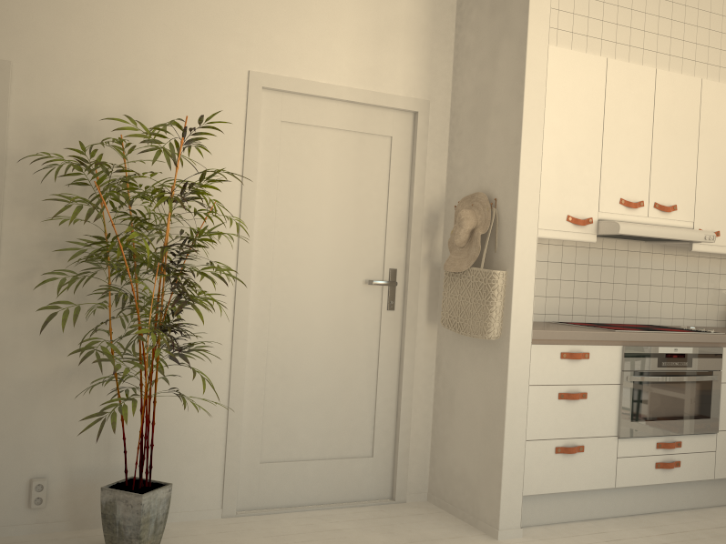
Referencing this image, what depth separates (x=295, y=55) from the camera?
3.75 meters

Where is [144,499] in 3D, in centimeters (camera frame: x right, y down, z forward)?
(-82, 86, 305)

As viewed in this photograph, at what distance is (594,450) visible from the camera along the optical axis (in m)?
3.90

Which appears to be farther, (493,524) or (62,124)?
(493,524)

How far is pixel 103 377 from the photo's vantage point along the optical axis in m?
3.17

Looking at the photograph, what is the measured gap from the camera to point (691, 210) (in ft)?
14.6

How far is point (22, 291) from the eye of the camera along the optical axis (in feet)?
10.7

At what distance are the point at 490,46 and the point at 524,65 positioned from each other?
0.31 m

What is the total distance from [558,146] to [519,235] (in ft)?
2.27

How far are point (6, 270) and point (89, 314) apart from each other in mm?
369

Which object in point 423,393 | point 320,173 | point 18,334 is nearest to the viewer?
point 18,334

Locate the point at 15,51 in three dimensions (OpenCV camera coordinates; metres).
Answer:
(-1.40, -0.89, 3.22)

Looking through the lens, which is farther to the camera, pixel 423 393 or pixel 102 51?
pixel 423 393

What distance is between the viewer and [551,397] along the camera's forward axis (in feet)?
12.4

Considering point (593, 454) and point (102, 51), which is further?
point (593, 454)

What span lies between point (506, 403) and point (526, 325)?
0.36 metres

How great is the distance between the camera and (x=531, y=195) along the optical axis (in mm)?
3623

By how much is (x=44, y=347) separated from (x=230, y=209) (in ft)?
3.21

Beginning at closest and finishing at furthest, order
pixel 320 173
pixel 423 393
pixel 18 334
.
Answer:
pixel 18 334 < pixel 320 173 < pixel 423 393

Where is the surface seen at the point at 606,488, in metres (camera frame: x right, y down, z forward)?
(1.20, 1.07, 4.01)

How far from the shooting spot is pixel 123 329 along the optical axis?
11.3ft

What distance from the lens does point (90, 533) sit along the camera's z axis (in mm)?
3358

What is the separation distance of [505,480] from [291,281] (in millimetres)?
1329
